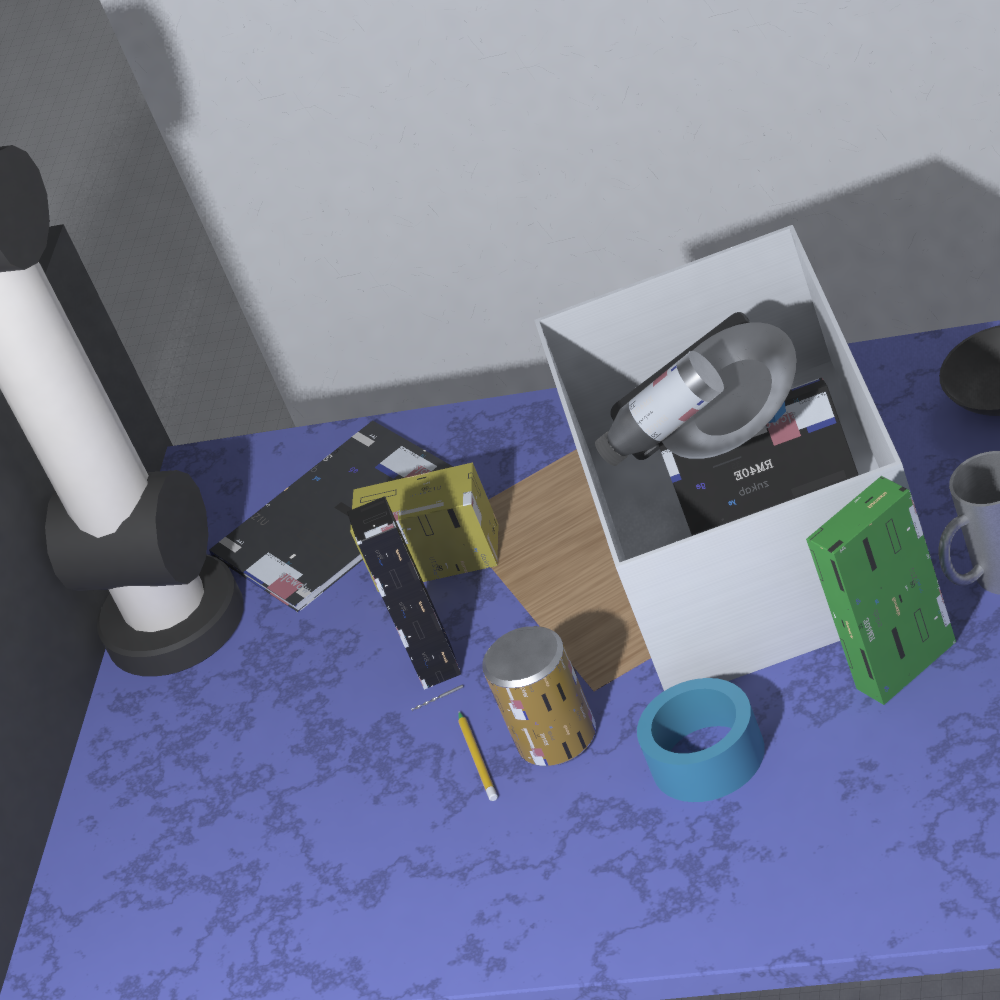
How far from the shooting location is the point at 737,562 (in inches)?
112.10

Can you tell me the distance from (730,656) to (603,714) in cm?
12.9

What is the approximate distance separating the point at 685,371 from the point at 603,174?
2.064 ft

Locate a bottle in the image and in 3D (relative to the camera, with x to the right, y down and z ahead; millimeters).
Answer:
(661, 408), at (146, -83, 2986)

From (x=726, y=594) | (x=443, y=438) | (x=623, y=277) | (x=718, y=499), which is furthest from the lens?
(x=623, y=277)

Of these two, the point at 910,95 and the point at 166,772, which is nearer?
the point at 166,772

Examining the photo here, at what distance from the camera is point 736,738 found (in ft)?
9.206

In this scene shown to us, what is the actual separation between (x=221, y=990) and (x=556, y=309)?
1107 mm

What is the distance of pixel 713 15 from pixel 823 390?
0.547 meters

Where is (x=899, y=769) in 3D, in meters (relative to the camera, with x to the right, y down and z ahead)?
(0.338, 0.228, 2.788)

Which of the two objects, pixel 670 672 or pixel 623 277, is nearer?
pixel 670 672

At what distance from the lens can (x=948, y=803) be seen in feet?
9.000

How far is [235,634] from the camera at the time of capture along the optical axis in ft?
10.454

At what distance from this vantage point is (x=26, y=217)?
288.2cm

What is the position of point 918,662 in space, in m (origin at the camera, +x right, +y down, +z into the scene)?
(0.363, 0.141, 2.856)

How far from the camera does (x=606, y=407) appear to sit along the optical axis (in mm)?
3196

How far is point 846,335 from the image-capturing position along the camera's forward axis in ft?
12.021

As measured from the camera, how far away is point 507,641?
289.1 cm
